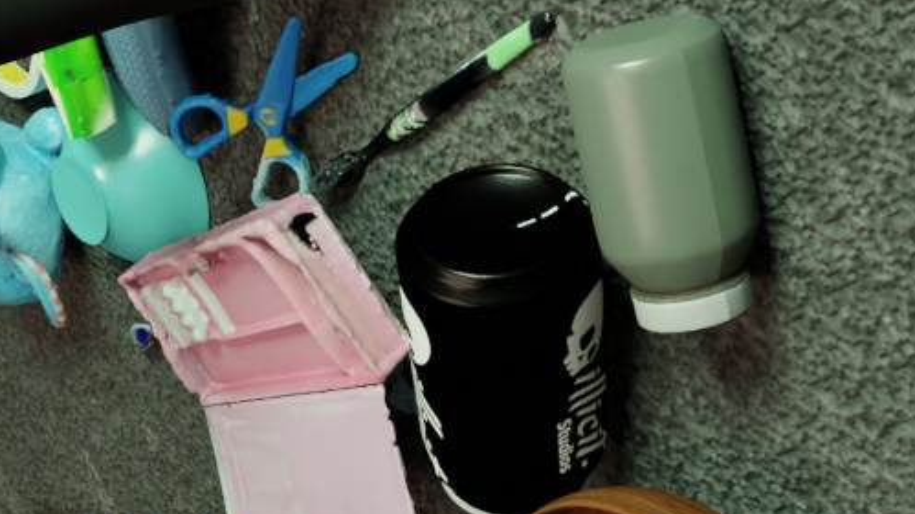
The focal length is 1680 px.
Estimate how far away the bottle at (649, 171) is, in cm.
62.1
